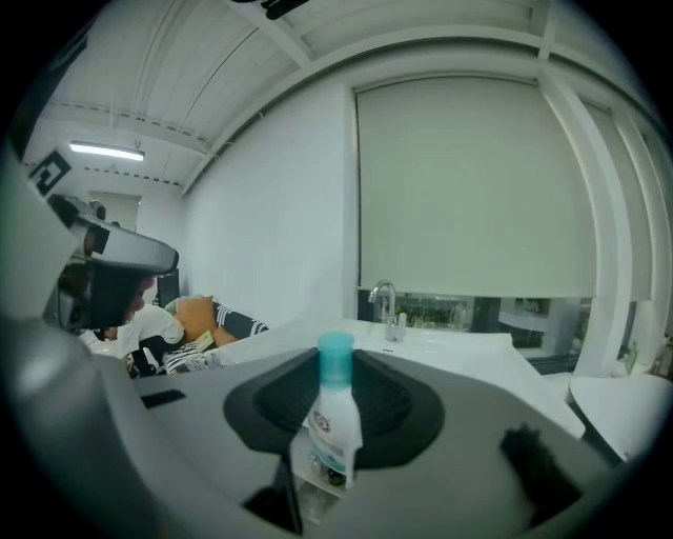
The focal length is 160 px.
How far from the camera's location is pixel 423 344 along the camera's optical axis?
1.801 ft

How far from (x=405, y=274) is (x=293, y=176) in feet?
2.984

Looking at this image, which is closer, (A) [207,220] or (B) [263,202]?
(B) [263,202]

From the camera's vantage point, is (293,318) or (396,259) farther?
(293,318)

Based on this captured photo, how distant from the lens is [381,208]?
2.793 feet

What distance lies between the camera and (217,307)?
4.454 feet

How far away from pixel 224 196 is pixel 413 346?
2.079m

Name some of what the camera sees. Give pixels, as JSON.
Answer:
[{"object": "teal-capped bottle", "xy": [334, 422]}]

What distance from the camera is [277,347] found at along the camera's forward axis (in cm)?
56.5

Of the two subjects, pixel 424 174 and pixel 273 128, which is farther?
pixel 273 128

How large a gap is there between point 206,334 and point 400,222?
1707mm

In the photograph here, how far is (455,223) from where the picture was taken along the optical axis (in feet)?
2.203

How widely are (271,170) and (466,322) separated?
5.707 feet

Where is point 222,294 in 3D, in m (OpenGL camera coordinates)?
(-1.206, -0.253, -1.403)

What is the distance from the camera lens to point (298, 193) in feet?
2.958

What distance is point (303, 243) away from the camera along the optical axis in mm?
882

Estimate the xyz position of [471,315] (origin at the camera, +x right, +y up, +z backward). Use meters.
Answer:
(0.829, -0.286, -0.802)

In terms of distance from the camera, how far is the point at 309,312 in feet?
2.862
